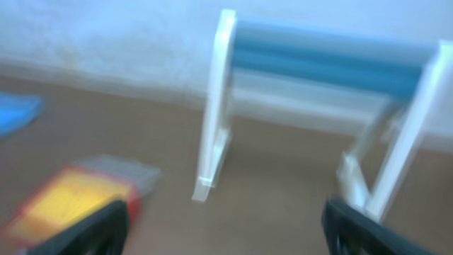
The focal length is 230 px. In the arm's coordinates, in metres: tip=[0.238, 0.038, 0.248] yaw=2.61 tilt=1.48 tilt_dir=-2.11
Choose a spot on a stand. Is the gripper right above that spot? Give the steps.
Stand: pixel (333, 67)
Going straight down, the gripper lands: below the image
Offset right in the image ~ 0.142 m
Offset up in the image ~ 0.246 m
Image right, in the arm's axes = (cos(yaw), sin(yaw)) = (cos(2.61), sin(2.61)) = (-0.862, 0.507)
Image up, in the arm's axes = (-sin(yaw), cos(yaw)) = (-0.507, -0.862)
Move = offset right * image right + offset up * image up = 0.142 * (-0.862, 0.507) + 0.246 * (-0.507, -0.862) = (-0.247, -0.140) m
New position = tip + move = (0.238, 0.038) + (-0.247, -0.140) = (-0.009, -0.102) m
Length of the move = sqrt((-0.247)**2 + (-0.140)**2) = 0.284 m
Lined up (within 0.02 m)? 0.284 >= 0.02, so no
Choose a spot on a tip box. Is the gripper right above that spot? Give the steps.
Tip box: pixel (67, 198)
Going straight down, the gripper lands: below the image
Offset right in the image ~ -0.205 m
Offset up in the image ~ 0.143 m
Image right, in the arm's axes = (cos(yaw), sin(yaw)) = (cos(2.61), sin(2.61)) = (-0.862, 0.507)
Image up, in the arm's axes = (-sin(yaw), cos(yaw)) = (-0.507, -0.862)
Move = offset right * image right + offset up * image up = -0.205 * (-0.862, 0.507) + 0.143 * (-0.507, -0.862) = (0.104, -0.227) m
New position = tip + move = (0.238, 0.038) + (0.104, -0.227) = (0.342, -0.189) m
Length of the move = sqrt(0.104**2 + (-0.227)**2) = 0.250 m
Lined up (within 0.02 m)? 0.250 >= 0.02, so no
